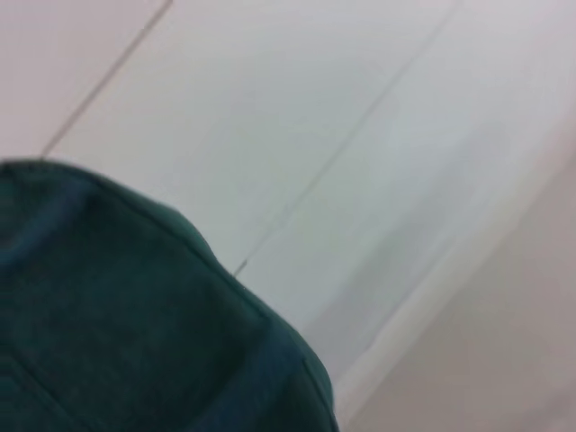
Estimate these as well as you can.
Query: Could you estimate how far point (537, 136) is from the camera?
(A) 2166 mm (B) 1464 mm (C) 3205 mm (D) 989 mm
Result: B
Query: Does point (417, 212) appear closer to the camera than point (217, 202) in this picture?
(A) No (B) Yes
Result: A
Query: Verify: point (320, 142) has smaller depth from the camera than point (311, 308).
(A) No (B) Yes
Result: B
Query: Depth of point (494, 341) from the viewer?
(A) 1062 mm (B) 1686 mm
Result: B
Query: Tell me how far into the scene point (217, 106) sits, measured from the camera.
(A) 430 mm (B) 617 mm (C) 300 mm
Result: B
